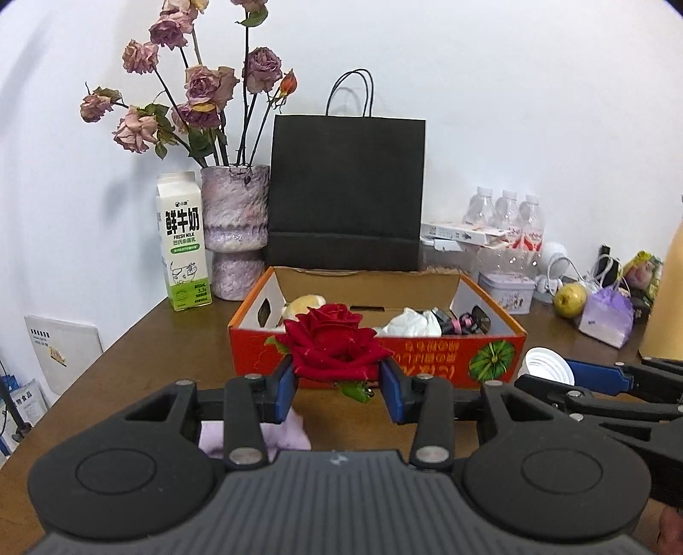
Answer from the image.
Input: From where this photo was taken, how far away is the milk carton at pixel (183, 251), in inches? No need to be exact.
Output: 19 in
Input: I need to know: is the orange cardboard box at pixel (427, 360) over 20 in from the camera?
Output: no
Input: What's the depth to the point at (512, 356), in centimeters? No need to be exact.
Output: 32 cm
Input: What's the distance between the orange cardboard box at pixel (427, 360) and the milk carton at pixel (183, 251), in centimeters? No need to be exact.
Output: 41 cm
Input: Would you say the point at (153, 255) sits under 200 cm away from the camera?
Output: yes
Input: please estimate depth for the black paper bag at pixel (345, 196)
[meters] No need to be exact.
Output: 0.51 m
